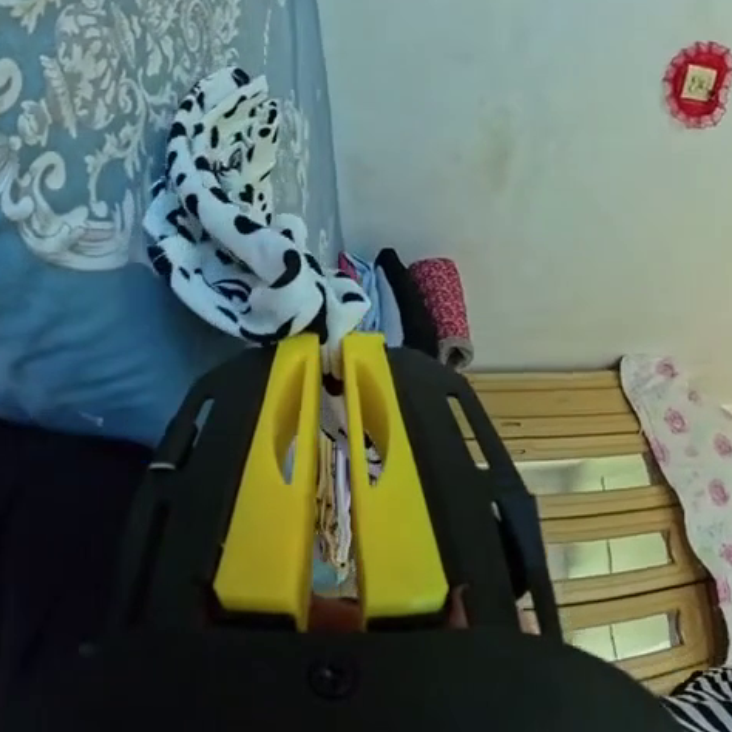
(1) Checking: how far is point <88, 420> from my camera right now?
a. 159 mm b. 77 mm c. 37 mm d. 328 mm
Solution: d
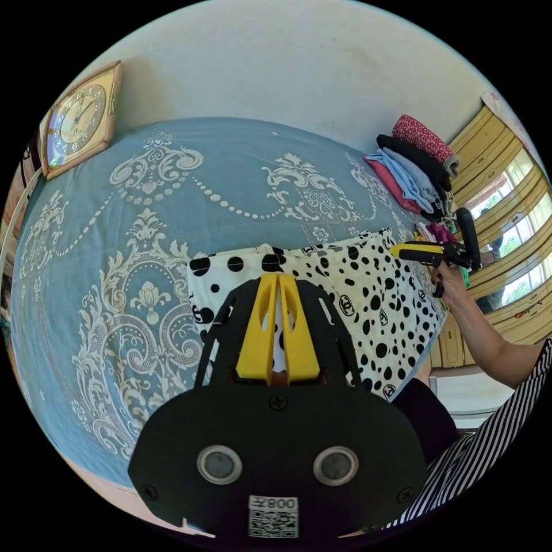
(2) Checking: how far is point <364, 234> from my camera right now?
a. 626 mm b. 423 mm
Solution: b
